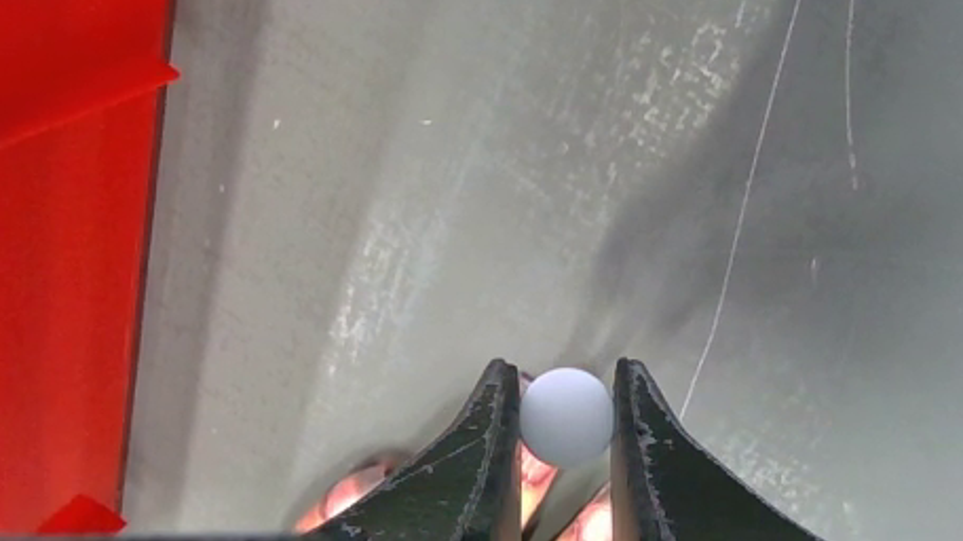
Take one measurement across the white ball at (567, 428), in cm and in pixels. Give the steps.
Real size ≈ 1.5 cm
Endpoints: (567, 368), (567, 465)
Size in pixels = 465 − 368 = 97 px
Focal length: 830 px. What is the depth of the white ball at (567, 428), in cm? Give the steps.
Depth = focal length × real size / size in pixels = 830 × 1.5 / 97 = 12.8 cm
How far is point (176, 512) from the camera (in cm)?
27.9
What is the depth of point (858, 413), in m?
0.164
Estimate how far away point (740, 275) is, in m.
0.159
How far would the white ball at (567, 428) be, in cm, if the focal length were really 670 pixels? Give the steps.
Depth = focal length × real size / size in pixels = 670 × 1.5 / 97 = 10.4 cm
